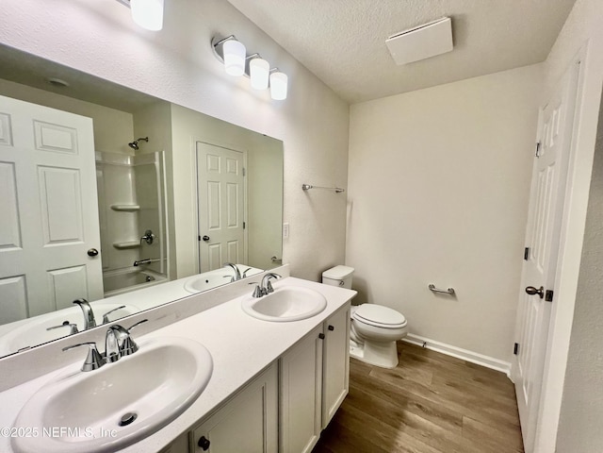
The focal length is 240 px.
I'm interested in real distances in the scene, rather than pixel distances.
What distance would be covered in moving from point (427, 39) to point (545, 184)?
1101mm

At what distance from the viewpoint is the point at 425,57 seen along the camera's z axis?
5.39 ft

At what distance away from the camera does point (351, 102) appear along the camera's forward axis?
246 cm

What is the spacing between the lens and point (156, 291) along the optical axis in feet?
3.62

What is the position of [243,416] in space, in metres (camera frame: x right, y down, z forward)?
(-0.19, 0.63, 0.81)

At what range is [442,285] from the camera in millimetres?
2156

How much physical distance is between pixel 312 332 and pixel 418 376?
4.32 feet

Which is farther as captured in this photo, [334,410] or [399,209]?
[399,209]

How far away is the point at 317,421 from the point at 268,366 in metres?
0.67

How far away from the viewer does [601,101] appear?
86 cm

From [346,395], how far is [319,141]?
1.93 meters

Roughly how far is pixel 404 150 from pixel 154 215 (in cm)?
207

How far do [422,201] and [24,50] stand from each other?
243 centimetres

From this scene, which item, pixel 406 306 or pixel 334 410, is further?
pixel 406 306

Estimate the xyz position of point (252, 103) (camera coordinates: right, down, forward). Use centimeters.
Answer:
(-30, -74, 148)

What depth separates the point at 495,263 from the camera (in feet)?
6.36

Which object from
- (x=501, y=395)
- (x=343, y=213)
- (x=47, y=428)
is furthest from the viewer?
(x=343, y=213)

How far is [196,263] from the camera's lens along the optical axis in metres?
1.28

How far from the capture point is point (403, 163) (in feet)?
7.41

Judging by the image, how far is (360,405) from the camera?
1609 mm

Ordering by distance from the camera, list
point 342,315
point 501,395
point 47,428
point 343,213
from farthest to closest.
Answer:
1. point 343,213
2. point 501,395
3. point 342,315
4. point 47,428

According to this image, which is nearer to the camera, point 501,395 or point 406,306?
point 501,395

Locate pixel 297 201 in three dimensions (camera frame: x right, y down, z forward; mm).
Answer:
(-33, -193, 1894)
